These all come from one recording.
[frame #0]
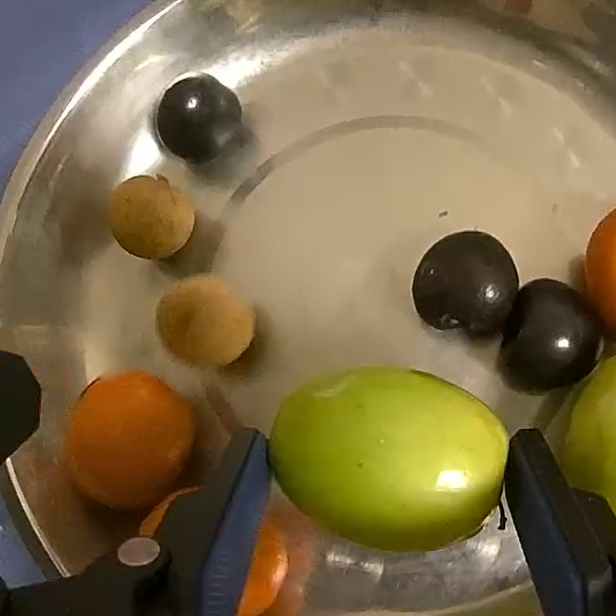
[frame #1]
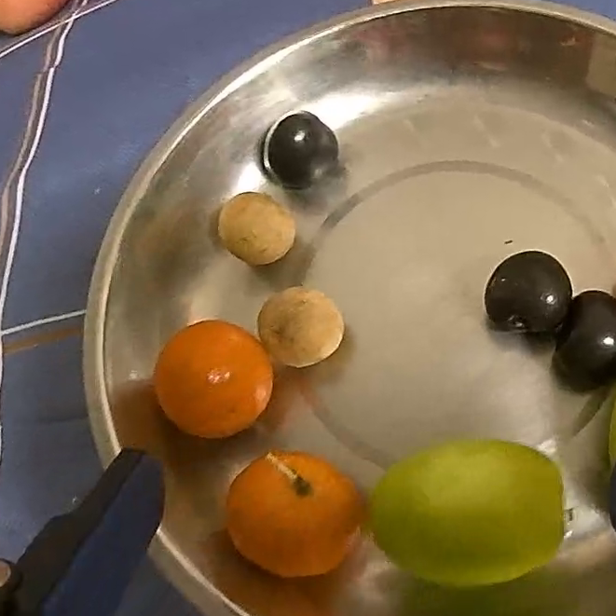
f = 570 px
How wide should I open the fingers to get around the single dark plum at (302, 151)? approximately 2.9 cm
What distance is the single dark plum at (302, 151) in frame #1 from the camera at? approximately 19.6 cm
